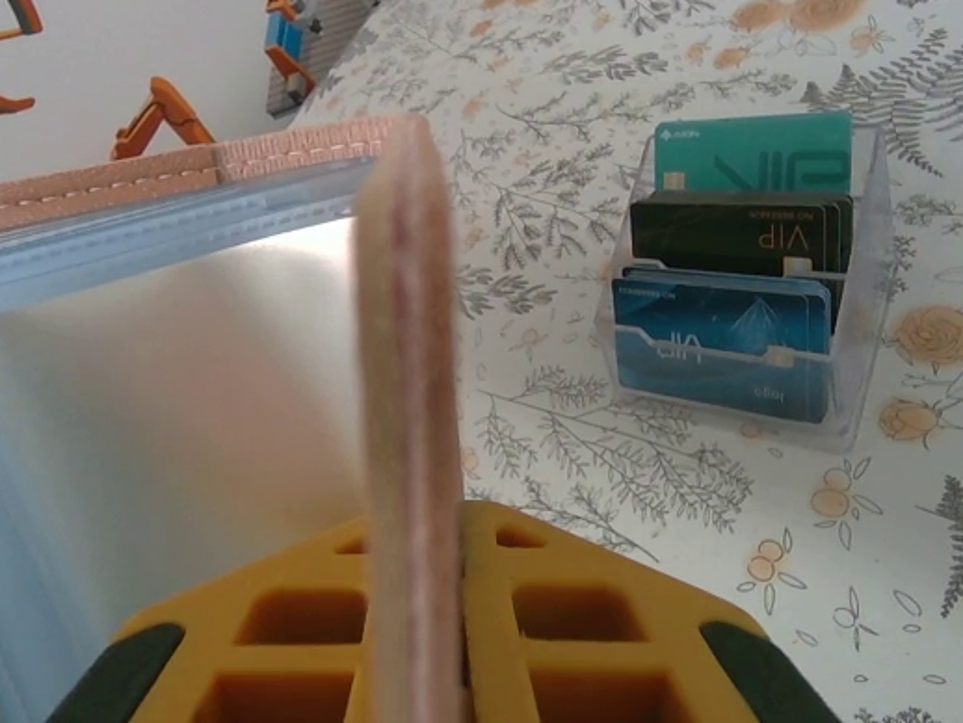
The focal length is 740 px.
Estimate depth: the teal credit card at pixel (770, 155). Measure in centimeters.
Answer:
Close to 31.6 centimeters.
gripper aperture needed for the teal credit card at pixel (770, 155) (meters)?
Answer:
I'd estimate 0.032 meters.
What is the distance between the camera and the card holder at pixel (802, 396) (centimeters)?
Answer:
About 29.3 centimeters from the camera.
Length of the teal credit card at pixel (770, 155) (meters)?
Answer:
0.083 meters end to end.
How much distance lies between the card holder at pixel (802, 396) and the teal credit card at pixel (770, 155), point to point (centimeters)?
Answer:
Just about 10.4 centimeters.
